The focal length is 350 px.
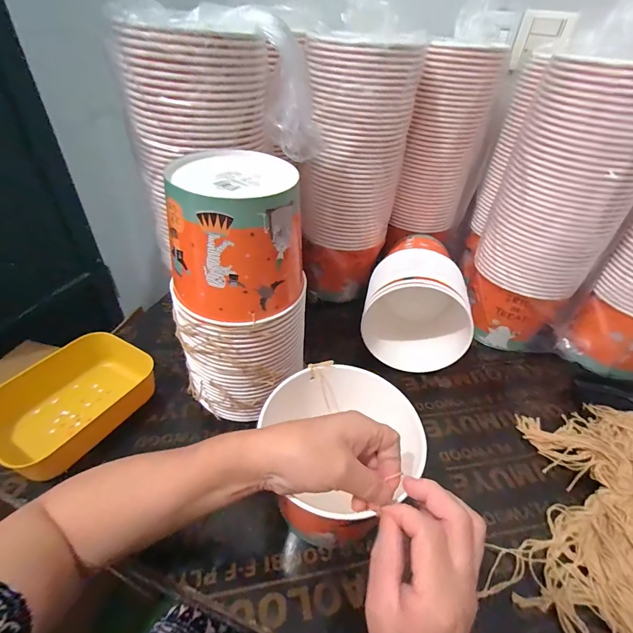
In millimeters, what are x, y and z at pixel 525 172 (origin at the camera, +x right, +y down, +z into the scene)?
(291, -200, 482)

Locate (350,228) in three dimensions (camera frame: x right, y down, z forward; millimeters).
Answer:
(60, -155, 611)

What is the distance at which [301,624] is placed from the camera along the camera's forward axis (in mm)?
335

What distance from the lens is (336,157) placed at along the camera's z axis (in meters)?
0.535

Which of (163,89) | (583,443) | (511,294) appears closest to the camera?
(163,89)

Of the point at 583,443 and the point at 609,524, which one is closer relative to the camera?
the point at 609,524

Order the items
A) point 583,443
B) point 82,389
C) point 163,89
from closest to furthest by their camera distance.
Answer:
point 163,89, point 583,443, point 82,389

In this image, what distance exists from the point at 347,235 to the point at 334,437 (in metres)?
0.426

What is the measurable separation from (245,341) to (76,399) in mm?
295

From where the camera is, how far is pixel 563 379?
60.9cm

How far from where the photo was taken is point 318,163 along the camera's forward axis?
539 mm

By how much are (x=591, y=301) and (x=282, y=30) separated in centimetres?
60.4

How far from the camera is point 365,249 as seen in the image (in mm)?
636

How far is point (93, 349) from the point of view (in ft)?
1.768

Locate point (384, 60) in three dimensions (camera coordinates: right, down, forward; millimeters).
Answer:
(86, -325, 440)

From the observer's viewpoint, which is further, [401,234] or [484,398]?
[401,234]

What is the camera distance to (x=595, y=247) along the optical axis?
48.9cm

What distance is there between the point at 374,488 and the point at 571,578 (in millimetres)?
283

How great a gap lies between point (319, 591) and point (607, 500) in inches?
13.94

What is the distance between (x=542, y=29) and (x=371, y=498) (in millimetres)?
800

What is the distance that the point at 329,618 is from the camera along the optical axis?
0.337m

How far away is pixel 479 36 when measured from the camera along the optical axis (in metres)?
0.531

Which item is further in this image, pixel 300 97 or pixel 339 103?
pixel 339 103
